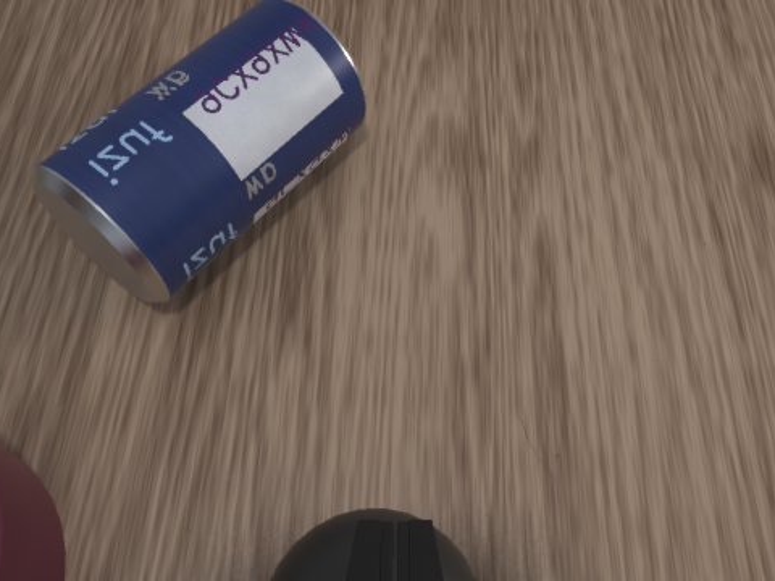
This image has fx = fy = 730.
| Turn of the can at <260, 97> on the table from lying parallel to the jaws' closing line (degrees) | 52 |
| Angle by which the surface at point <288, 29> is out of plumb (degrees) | 83 |
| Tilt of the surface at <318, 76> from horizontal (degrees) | 45 |
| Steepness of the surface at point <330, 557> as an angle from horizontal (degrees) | 36 |
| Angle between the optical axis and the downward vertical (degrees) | 28 |
